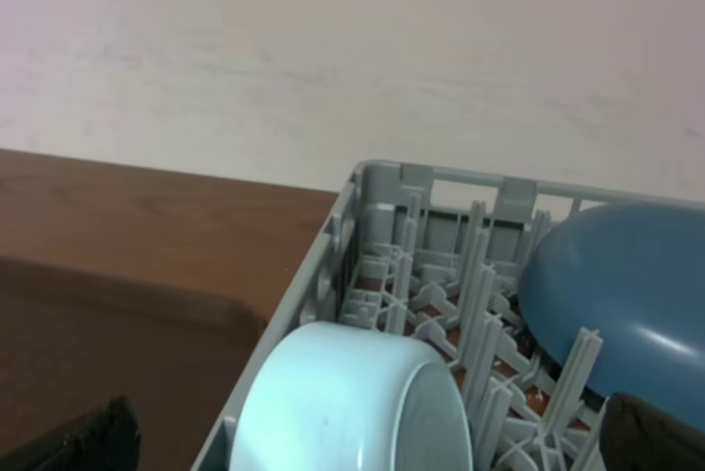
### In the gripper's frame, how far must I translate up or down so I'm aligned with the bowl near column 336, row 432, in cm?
down 3.7 centimeters

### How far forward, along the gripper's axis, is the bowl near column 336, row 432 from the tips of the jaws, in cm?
about 4.0 centimeters

